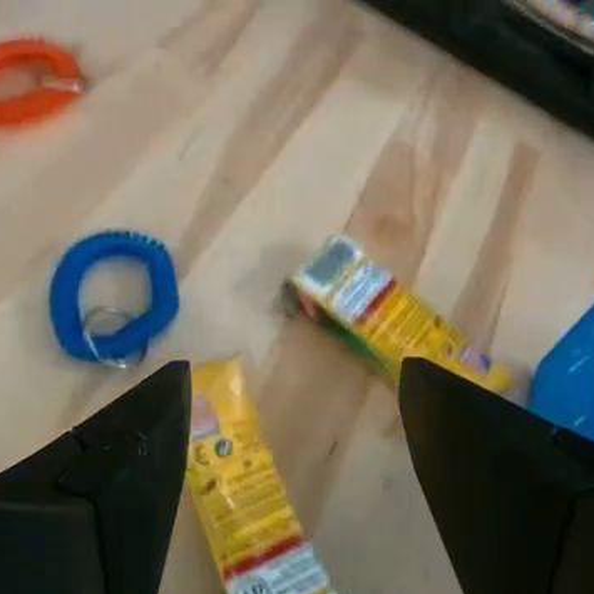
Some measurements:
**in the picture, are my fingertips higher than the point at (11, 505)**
yes

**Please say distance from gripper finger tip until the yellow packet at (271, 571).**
about 0.071 metres

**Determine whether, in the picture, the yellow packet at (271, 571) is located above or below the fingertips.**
below

